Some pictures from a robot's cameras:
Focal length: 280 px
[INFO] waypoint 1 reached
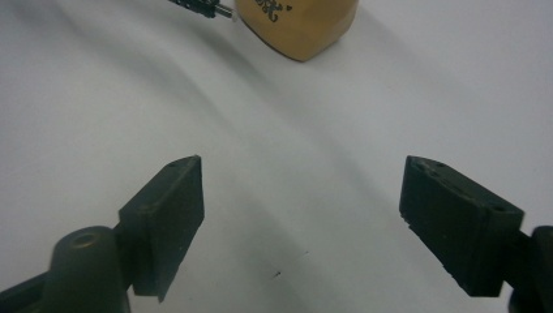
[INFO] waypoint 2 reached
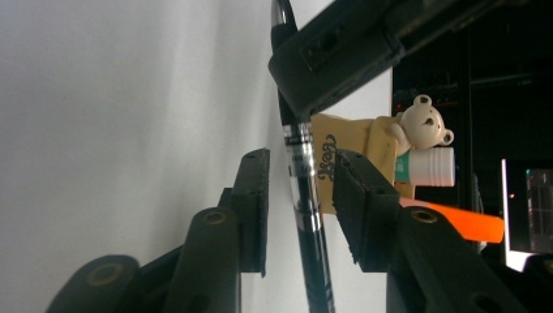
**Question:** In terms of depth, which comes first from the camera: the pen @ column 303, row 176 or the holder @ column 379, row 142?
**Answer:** Looks like the pen.

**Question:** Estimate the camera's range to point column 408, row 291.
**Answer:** Its depth is about 6.2cm.

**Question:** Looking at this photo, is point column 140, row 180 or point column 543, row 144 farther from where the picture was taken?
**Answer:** It's point column 543, row 144.

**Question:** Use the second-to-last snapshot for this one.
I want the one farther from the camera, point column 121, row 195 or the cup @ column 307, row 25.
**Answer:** The cup @ column 307, row 25, I'd say.

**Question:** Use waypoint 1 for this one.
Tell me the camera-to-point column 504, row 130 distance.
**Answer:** 20.2cm.

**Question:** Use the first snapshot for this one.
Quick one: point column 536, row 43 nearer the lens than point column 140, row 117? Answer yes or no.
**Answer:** no

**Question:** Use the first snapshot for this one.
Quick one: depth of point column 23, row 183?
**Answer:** 13.5cm.

